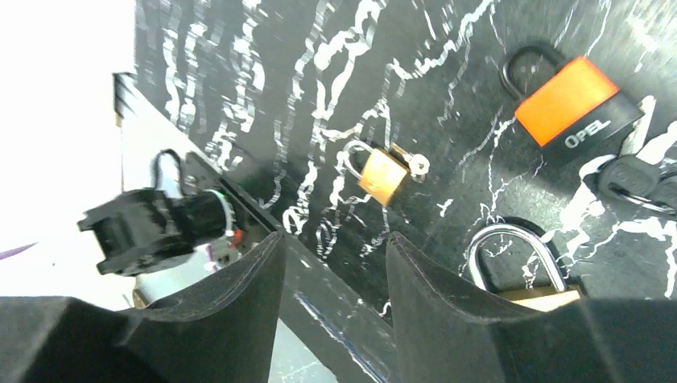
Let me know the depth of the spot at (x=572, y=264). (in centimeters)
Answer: Around 21.4 cm.
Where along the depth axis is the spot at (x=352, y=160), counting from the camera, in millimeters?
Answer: Roughly 304 mm from the viewpoint.
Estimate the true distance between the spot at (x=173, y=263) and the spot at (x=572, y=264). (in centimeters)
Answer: 35.9 cm or so.
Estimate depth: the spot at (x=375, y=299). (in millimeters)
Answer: 325 mm or so.
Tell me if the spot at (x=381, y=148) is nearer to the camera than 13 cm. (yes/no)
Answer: no
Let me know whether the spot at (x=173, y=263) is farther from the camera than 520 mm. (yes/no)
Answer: no
